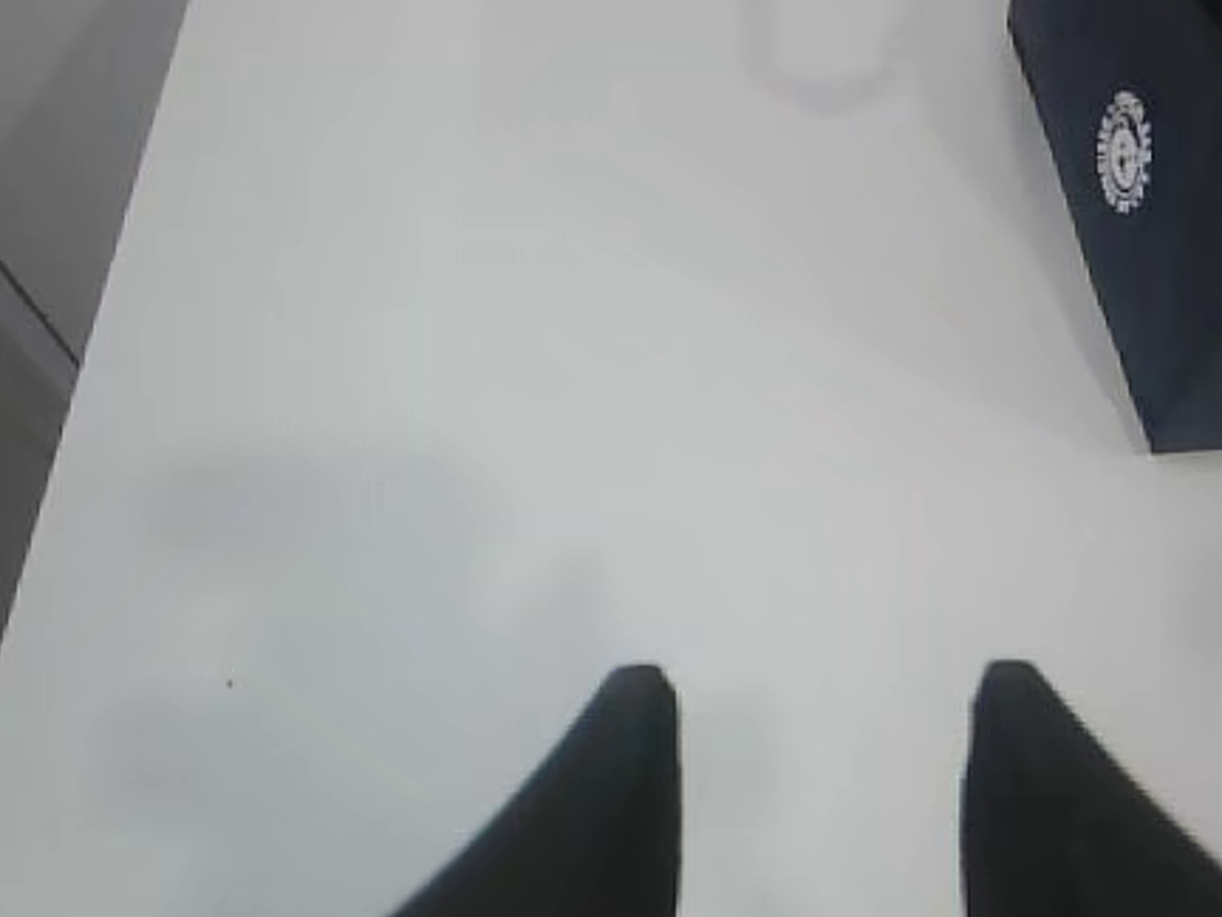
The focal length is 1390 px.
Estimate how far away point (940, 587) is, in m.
0.397
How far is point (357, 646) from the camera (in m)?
0.401
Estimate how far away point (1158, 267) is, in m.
0.388
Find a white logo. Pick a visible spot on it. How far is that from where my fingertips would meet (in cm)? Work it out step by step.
Where the fingertips would meet: at (823, 806), depth ≈ 12.0 cm
White logo: at (1121, 157), depth ≈ 40.1 cm
Forward = object depth − fingertip depth = 40.1 − 12.0 = 28.1 cm
Right of the fingertips ≈ 9.2 cm
Down from the fingertips ≈ -10.4 cm
Straight-line distance = √(forward² + right² + down²) = √(28.1² + 9.2² + (-10.4)²) = 31.3 cm
